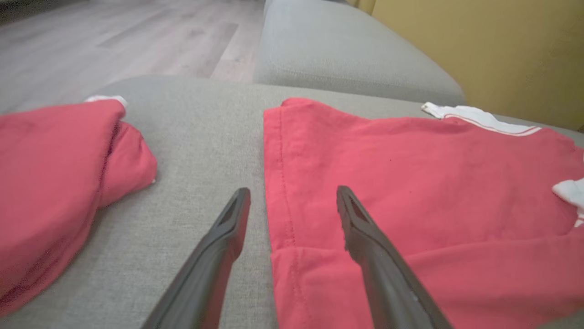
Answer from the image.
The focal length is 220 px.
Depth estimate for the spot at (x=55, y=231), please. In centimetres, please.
Estimated at 11.6 centimetres.
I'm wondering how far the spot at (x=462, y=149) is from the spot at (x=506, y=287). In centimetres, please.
It comes to 16.8 centimetres.
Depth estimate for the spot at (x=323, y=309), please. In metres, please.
I'd estimate 0.122 metres.
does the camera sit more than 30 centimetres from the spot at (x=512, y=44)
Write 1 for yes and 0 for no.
1
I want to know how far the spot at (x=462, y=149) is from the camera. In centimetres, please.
The spot at (x=462, y=149) sits about 25.8 centimetres away.
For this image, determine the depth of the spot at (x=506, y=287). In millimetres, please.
The depth is 140 millimetres.
